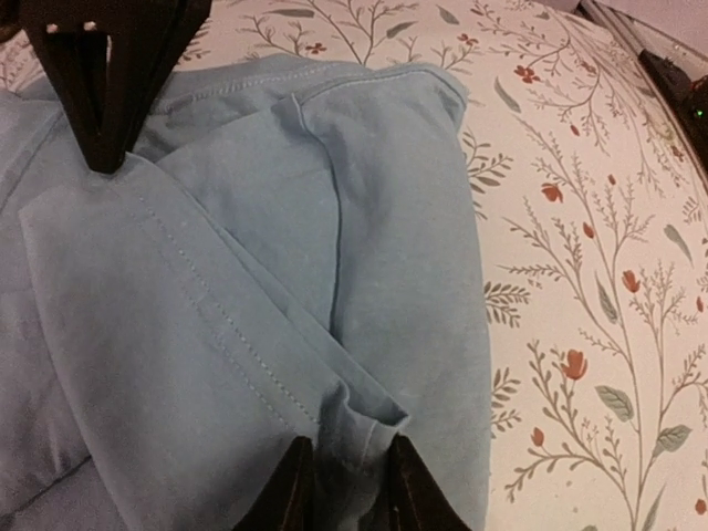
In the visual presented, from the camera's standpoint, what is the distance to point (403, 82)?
14.2 centimetres

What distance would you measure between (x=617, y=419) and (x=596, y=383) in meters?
0.019

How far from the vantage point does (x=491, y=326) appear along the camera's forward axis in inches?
5.08

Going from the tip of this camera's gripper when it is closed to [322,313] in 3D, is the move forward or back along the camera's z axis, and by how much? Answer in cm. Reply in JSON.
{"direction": "forward", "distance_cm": 1.9}

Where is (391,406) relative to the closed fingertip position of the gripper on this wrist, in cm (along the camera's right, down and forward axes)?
(1.1, -1.1, 0.5)

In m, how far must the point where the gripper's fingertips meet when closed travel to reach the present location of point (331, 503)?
0.016

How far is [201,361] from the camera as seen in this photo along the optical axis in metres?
0.102

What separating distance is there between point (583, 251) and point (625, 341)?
0.145 feet

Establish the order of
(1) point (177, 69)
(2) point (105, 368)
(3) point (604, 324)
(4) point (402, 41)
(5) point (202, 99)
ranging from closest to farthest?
(2) point (105, 368)
(3) point (604, 324)
(5) point (202, 99)
(1) point (177, 69)
(4) point (402, 41)

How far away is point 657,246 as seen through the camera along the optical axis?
0.502 ft

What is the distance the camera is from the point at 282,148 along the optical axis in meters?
0.138

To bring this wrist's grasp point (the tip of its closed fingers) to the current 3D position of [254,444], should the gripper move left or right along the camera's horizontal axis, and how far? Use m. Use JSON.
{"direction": "left", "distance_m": 0.027}

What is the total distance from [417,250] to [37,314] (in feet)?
0.445

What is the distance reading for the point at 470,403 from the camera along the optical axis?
0.340ft

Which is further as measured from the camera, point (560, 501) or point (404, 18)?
point (404, 18)

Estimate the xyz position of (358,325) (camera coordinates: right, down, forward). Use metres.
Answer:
(0.002, 0.019, 0.108)

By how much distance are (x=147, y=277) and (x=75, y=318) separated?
3.0 cm

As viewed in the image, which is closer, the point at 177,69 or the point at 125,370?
the point at 125,370

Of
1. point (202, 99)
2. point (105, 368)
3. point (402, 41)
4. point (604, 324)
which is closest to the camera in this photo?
point (105, 368)

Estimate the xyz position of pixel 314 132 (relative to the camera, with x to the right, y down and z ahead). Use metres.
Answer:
(-0.014, -0.048, 0.137)

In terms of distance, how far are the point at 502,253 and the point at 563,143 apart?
0.089 metres

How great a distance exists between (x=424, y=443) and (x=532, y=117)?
6.94 inches

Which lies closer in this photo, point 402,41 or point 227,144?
point 227,144

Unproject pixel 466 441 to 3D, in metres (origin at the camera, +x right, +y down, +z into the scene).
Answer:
(0.034, 0.053, 0.099)

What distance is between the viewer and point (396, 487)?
78 millimetres

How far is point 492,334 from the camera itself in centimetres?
12.7

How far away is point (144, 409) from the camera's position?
0.305 feet
